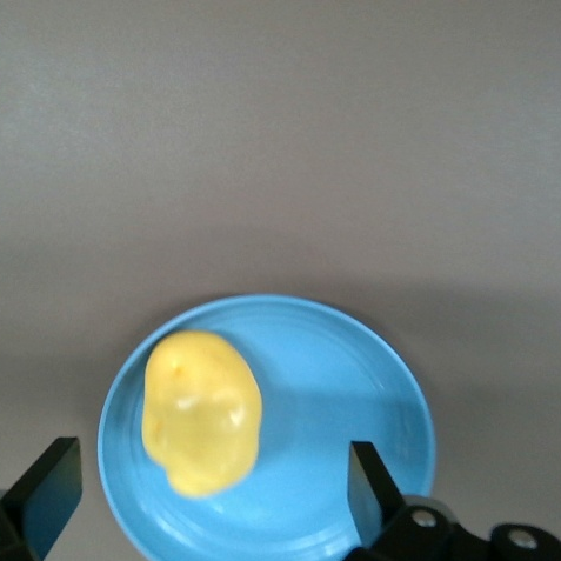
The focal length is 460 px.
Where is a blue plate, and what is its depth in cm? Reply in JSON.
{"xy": [335, 387], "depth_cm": 27.9}
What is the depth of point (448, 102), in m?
0.253
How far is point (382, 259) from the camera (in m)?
0.270
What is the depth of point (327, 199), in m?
0.264
